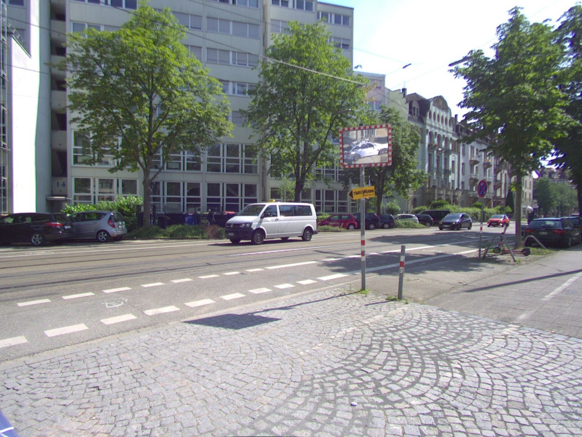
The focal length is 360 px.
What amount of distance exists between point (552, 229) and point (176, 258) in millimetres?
17023

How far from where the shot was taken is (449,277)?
9235mm

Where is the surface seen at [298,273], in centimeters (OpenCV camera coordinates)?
(19, 138, 939)

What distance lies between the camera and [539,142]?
50.8 feet

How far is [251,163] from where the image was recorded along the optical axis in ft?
117

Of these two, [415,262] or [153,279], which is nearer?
[153,279]

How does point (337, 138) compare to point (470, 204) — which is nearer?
point (337, 138)

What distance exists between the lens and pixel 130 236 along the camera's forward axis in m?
20.4

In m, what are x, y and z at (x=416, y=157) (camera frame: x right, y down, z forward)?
(4.80, -2.27, 14.35)

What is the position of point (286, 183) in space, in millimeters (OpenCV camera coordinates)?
(-478, -3486, 37121)

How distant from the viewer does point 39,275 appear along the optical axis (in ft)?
27.2

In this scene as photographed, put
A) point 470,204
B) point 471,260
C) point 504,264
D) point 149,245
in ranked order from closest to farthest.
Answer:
point 504,264, point 471,260, point 149,245, point 470,204

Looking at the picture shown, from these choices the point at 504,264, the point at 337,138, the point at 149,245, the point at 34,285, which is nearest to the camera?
the point at 337,138

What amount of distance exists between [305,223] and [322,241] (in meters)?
2.17

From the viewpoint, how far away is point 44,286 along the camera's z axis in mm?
7196

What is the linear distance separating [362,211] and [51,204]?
113ft

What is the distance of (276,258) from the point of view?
12343 millimetres

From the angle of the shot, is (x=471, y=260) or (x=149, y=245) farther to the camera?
(x=149, y=245)

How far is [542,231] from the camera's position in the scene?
18.1 metres

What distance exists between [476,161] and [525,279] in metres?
74.0

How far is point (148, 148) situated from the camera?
66.0ft

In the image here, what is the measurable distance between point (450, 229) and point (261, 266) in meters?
28.4

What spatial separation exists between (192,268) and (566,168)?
25.1m
